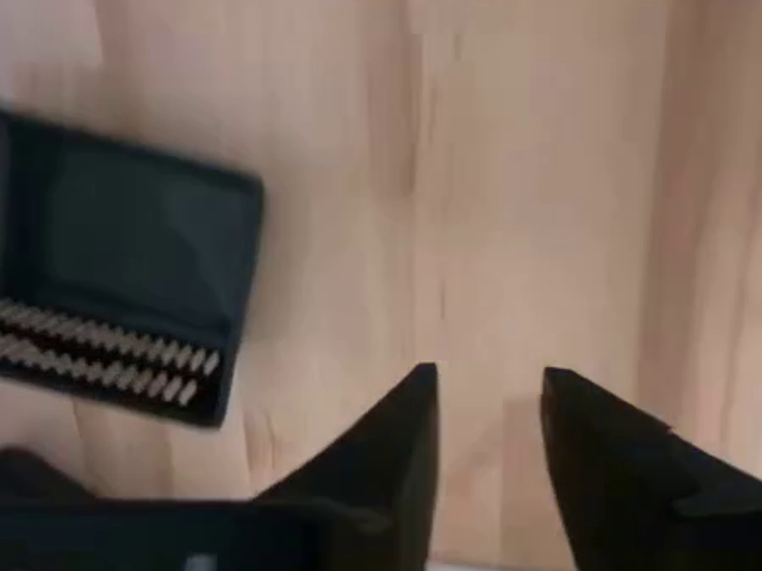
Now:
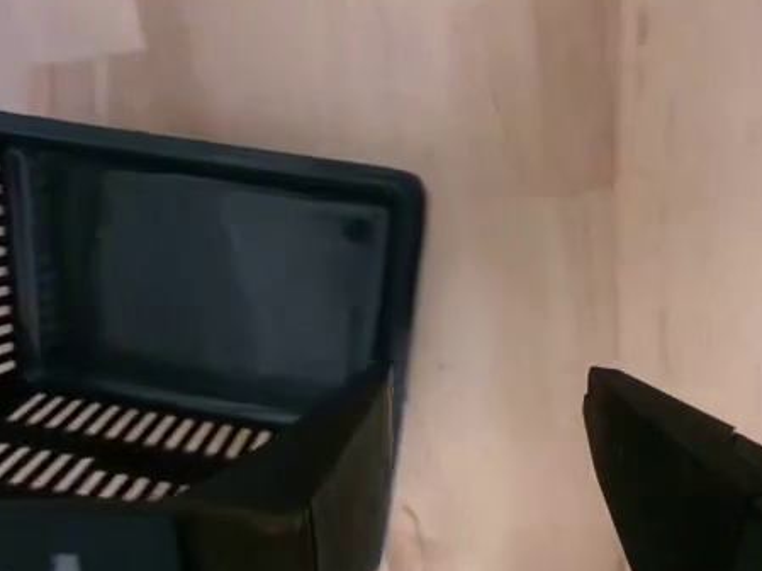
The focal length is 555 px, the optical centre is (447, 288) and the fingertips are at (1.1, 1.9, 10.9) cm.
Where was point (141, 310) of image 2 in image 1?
[81, 248]
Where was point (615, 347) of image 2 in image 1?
[411, 306]
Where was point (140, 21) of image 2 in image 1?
[101, 44]
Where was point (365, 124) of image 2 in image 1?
[251, 135]
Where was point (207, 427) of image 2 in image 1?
[118, 332]
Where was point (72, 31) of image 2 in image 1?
[51, 43]
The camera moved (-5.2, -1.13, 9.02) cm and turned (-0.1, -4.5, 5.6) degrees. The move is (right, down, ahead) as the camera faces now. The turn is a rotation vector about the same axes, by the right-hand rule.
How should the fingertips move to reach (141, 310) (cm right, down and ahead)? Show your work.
Same point in image 1: (81, 248)
Lens distortion: small
With the camera's turn undone = (81, 248) rotated by (0.1, 4.5, -5.6) degrees = (138, 281)
Disparity in y = 281 − 310 = -29 px
Pixels from centre = 281 − 288 = -7 px
Depth = (focal length × move down − pixels from centre × move ahead) ÷ disparity = (555 × (-1.13) − (-7) × 9.02) ÷ (-29) = (-627.15 − (-63.14)) ÷ (-29) = -564.01 ÷ (-29) = 19.4 cm
Right of the camera = (x − centre x) × depth ÷ focal length = (141 − 447) × 19.4 ÷ 555 = -10.7 cm
Down from the camera = (y − centre y) × depth ÷ focal length = (310 − 288) × 19.4 ÷ 555 = 0.8 cm
From the fingertips = (right, down, depth) − fingertips = (-10.7, 0.8, 19.4) − (1.1, 1.9, 10.9) = (-11.8, -1.1, 8.5) cm
Would the fingertips close on that exact spot? no
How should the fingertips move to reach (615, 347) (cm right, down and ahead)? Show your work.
Same point in image 1: (411, 306)
Lens distortion: small
With the camera's turn undone = (411, 306) rotated by (0.1, 4.5, -5.6) degrees = (456, 306)
Disparity in x = 456 − 615 = -159 px
Pixels from centre = 456 − 447 = 9 px
Depth = (focal length × move right − pixels from centre × move ahead) ÷ disparity = (555 × (-5.2) − 9 × 9.02) ÷ (-159) = (-2886 − 81.18) ÷ (-159) = -2967.18 ÷ (-159) = 18.7 cm
Right of the camera = (x − centre x) × depth ÷ focal length = (615 − 447) × 18.7 ÷ 555 = 5.7 cm
Down from the camera = (y − centre y) × depth ÷ focal length = (347 − 288) × 18.7 ÷ 555 = 2.0 cm
From the fingertips = (right, down, depth) − fingertips = (5.7, 2.0, 18.7) − (1.1, 1.9, 10.9) = (4.6, 0.1, 7.8) cm
Would the fingertips close on that exact spot? no
